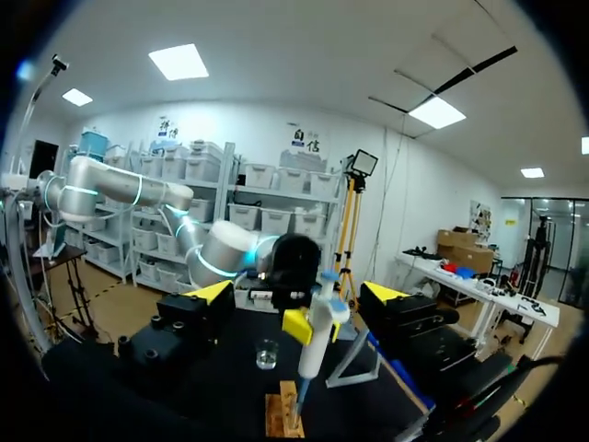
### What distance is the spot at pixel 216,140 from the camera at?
7.4 feet

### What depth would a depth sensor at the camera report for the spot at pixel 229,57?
4.5 feet

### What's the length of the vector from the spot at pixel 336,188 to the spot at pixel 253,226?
3.1 feet

